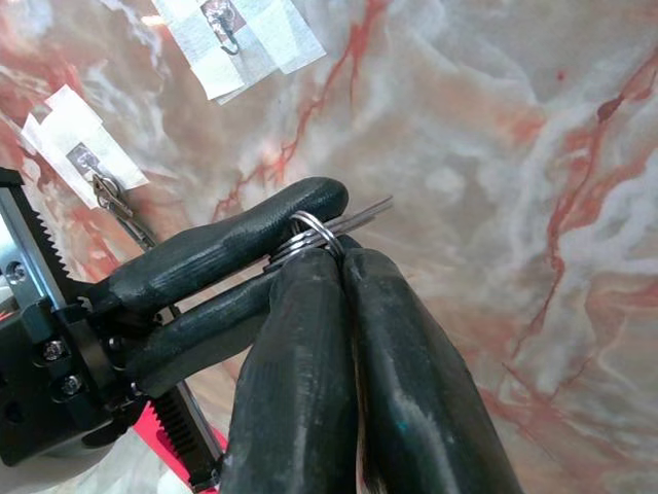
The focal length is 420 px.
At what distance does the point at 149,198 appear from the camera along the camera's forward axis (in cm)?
40.2

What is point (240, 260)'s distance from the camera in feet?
0.359

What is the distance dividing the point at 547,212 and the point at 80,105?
0.391 m

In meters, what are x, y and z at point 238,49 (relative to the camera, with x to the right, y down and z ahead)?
(-0.062, -0.130, 0.282)

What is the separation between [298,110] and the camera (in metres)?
0.290

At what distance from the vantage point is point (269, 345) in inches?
2.47

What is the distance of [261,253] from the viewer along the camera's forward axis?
11.0 centimetres

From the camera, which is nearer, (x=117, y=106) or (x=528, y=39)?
(x=528, y=39)

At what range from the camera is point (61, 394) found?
0.105 m

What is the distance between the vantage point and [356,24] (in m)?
0.246

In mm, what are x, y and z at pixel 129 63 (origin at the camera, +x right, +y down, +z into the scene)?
(-157, -138, 323)

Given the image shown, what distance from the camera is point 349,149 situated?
29.3 centimetres

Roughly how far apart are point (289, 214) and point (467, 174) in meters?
0.195

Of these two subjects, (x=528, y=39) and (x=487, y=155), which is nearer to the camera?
(x=528, y=39)

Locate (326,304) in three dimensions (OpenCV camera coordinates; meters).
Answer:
(0.000, 0.011, 0.070)

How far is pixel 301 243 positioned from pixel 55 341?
2.66 inches

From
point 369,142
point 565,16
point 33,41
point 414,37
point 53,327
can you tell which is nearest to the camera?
point 53,327

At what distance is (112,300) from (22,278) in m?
0.025

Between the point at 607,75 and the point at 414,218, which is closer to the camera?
the point at 607,75

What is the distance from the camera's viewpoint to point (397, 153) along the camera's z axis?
0.281 metres

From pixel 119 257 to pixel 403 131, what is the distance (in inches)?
14.56

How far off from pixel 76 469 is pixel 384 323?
0.411 feet

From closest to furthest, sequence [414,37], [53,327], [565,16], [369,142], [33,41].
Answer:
[53,327] < [565,16] < [414,37] < [369,142] < [33,41]
